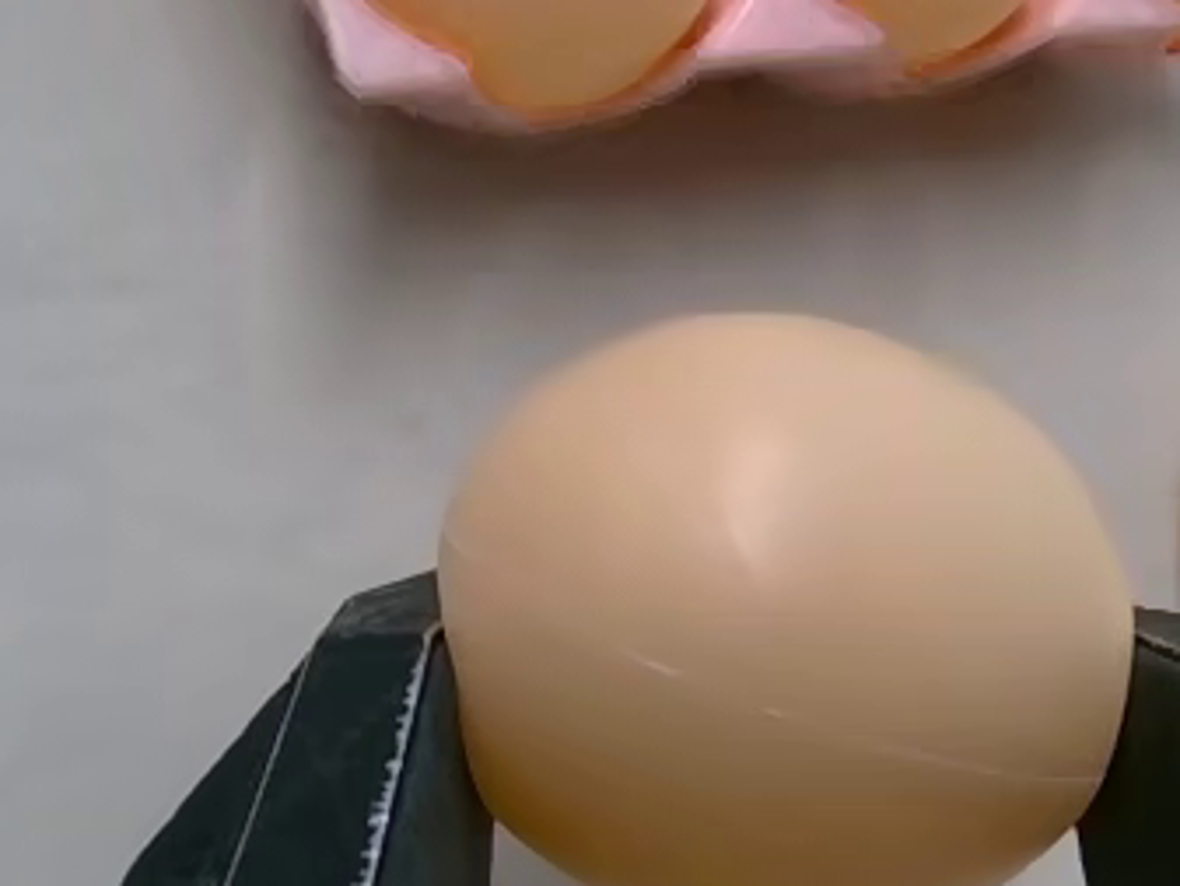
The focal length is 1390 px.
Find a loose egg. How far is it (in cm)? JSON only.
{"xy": [782, 618], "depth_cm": 7.5}
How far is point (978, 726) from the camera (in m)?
0.077
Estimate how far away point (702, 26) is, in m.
0.133
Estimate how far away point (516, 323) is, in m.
0.144
